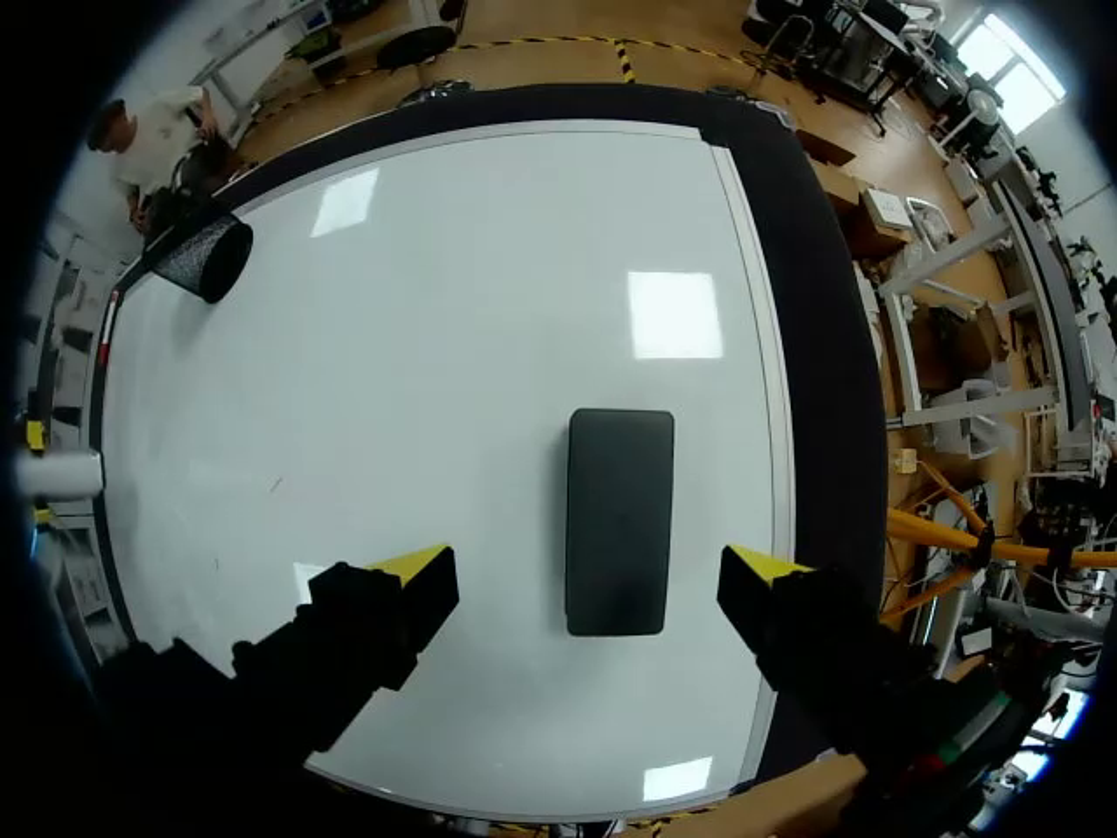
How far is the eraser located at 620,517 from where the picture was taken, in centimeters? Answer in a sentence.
The camera is separated from the eraser located at 620,517 by 15.8 centimeters.

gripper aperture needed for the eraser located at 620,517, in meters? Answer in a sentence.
To grasp the eraser located at 620,517, the gripper must open about 0.047 meters.

